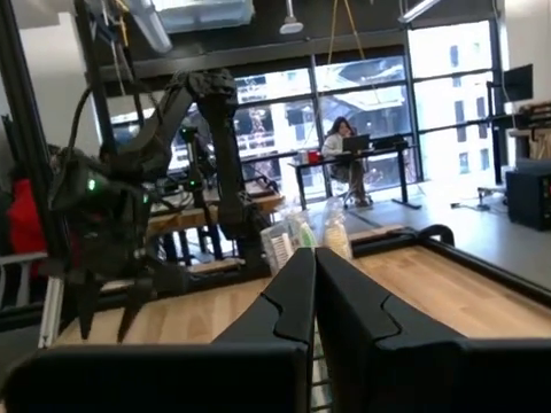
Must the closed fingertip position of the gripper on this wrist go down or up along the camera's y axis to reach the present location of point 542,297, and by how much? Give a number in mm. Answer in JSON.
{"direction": "down", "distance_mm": 106}

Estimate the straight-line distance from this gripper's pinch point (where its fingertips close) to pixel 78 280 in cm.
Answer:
44.0

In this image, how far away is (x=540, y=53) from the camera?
4.403 metres

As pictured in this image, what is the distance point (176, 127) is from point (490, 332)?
523 millimetres

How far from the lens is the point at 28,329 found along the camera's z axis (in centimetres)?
70.9

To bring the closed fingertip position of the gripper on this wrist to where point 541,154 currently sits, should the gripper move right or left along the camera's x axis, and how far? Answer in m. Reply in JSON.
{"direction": "right", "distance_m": 2.422}

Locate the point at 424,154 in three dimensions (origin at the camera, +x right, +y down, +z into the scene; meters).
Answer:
(1.963, -0.689, 4.868)

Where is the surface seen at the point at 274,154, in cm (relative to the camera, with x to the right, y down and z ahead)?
(-0.3, -65.4, 467.9)

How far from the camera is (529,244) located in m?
2.650

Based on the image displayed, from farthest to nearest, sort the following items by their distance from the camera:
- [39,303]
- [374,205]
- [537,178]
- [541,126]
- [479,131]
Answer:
[479,131], [374,205], [541,126], [537,178], [39,303]

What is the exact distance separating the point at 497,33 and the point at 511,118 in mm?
1622

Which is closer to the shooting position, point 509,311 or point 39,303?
point 509,311

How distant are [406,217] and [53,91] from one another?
362.8cm

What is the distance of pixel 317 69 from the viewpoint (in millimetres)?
4572

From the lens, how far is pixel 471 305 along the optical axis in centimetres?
52.5

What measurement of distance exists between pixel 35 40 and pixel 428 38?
434.1 cm

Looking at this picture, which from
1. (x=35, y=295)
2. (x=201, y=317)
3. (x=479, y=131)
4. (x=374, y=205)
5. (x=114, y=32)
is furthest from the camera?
(x=479, y=131)

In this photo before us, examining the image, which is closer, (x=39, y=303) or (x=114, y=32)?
(x=39, y=303)

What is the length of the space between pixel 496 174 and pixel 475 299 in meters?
4.304

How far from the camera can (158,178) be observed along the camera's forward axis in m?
0.552

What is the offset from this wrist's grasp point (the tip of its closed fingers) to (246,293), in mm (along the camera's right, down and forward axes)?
(-68, 147, 606)

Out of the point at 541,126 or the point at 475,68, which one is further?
the point at 475,68

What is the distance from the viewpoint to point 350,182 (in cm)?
443.1

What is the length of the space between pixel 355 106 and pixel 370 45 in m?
0.753

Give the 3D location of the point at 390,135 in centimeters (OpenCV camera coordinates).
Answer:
(149.6, -91.4, 479.1)

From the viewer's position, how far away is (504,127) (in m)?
3.796

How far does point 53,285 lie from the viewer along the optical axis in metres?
0.697
